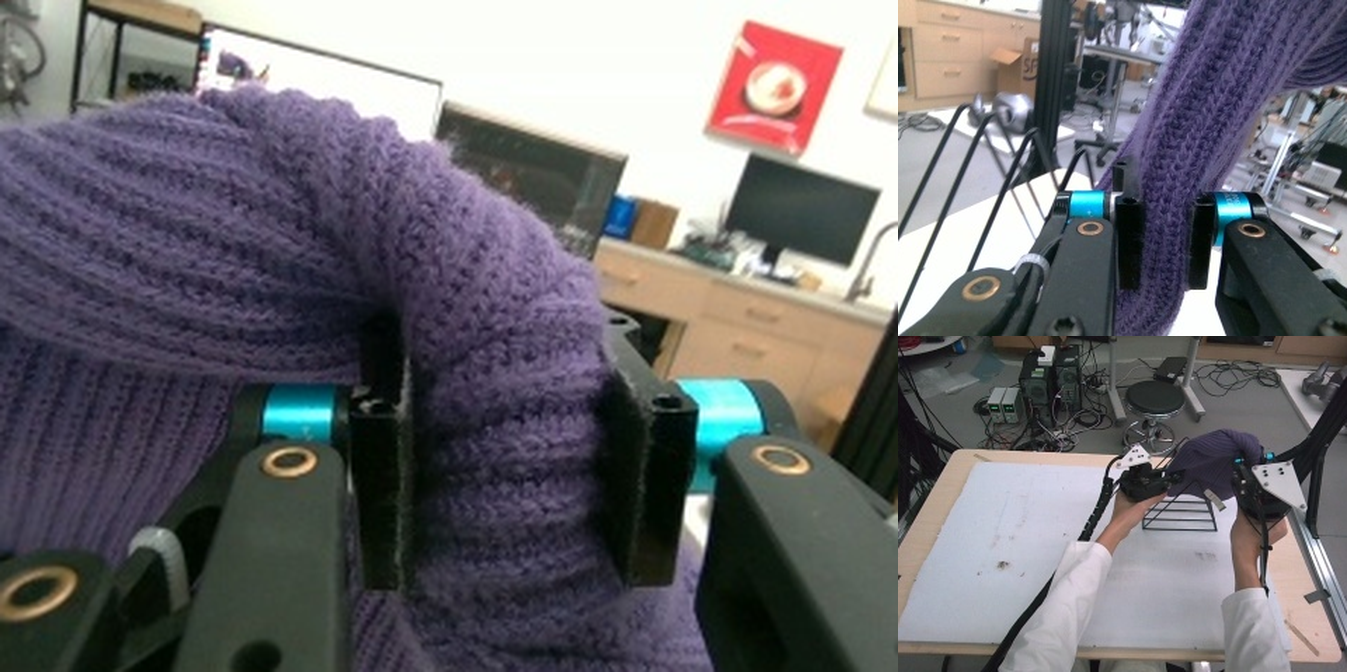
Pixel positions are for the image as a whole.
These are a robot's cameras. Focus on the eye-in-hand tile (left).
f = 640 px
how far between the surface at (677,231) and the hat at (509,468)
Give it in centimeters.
I get 285.9 centimeters.
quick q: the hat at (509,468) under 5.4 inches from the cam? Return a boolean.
true
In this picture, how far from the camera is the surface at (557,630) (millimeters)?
Roughly 90 millimeters.
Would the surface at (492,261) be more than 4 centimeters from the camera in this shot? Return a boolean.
true
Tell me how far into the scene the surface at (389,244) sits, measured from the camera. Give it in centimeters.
It's 9.5 centimeters away.
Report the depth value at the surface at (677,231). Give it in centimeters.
274.2 centimeters from the camera.
